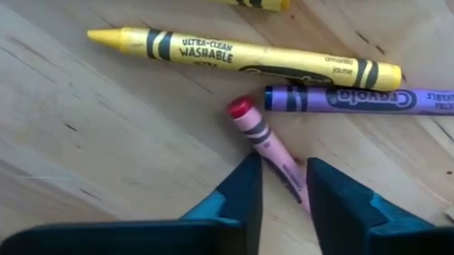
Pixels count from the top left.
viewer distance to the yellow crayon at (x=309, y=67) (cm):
8.5
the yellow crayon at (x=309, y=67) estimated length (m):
0.092
